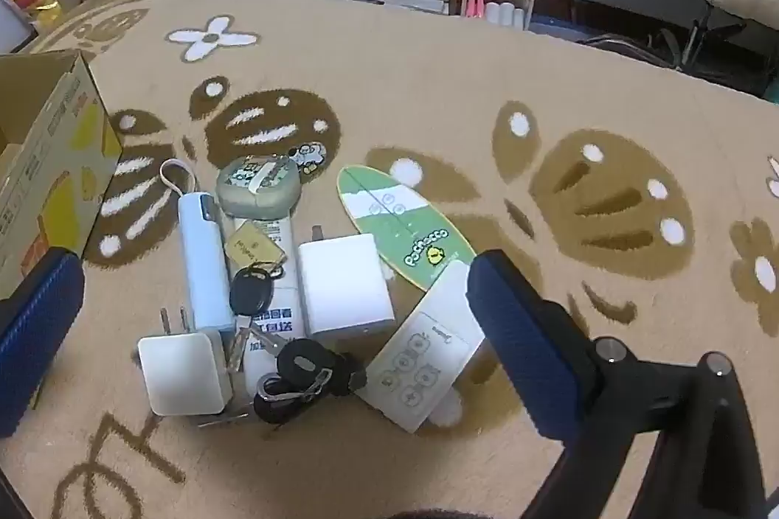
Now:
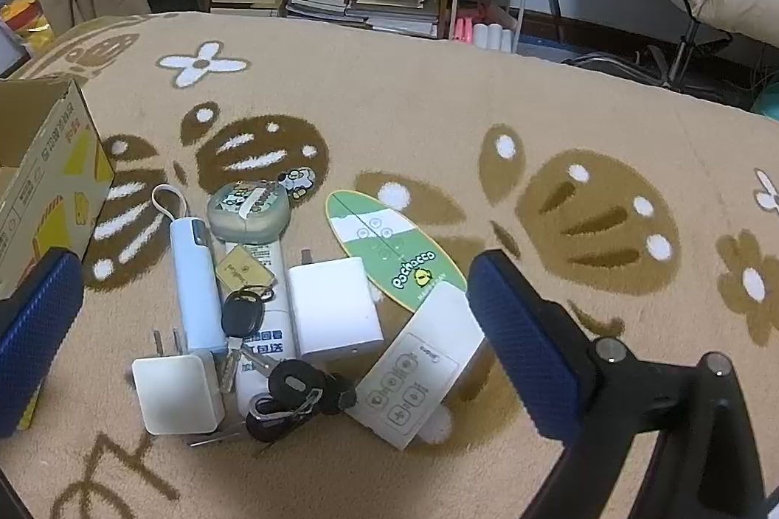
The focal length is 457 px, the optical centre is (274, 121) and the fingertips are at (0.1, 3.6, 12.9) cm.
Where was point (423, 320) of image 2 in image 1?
[435, 299]
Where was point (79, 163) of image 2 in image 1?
[86, 138]
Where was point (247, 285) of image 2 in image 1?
[256, 262]
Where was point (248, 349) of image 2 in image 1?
[257, 327]
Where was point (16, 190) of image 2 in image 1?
[21, 165]
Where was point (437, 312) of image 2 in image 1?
[450, 292]
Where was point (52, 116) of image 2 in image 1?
[58, 90]
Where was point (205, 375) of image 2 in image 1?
[213, 354]
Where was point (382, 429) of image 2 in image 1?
[393, 411]
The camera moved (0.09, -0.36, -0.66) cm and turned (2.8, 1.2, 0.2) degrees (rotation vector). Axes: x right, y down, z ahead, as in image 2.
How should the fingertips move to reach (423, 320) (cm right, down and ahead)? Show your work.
Match in image 1: (435, 299)
Lens distortion: too large to triangulate
Estimated depth ≈ 25.6 cm
Right of the camera ≈ 9.3 cm
Down from the camera ≈ 12.5 cm
Offset = (right, down, depth) - fingertips = (9.3, 12.5, 25.6) - (0.1, 3.6, 12.9) = (9.2, 8.9, 12.7) cm
Between the fingers? no
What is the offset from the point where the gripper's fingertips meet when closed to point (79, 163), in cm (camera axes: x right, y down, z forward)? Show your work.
Match in image 1: (86, 138)
Lens distortion: small
Without the rotation = (86, 138) rotated by (-2.8, -1.2, -0.2) degrees = (74, 161)
Parallax in x = 74 - 79 = -5 px, too small to triangulate
Estimated depth ≈ 33.6 cm
Right of the camera ≈ -15.4 cm
Down from the camera ≈ 3.3 cm
Offset = (right, down, depth) - fingertips = (-15.4, 3.3, 33.6) - (0.1, 3.6, 12.9) = (-15.5, -0.3, 20.7) cm
Between the fingers? no
